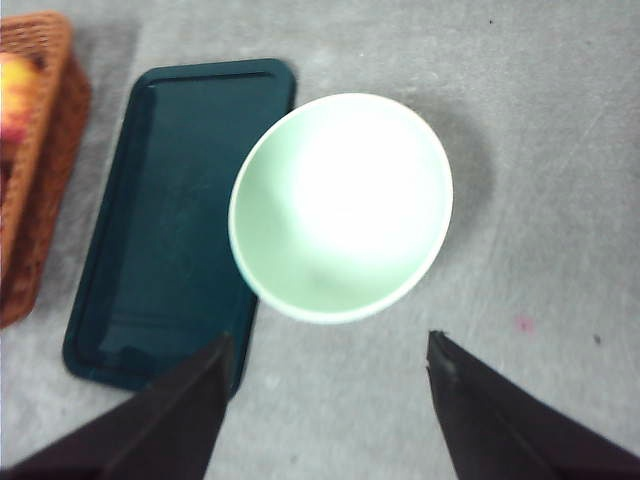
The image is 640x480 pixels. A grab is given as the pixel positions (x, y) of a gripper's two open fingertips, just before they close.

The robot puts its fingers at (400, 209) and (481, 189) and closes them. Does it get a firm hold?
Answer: Yes

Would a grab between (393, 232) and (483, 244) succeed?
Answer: Yes

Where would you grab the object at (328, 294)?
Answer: [[239, 167], [318, 185]]

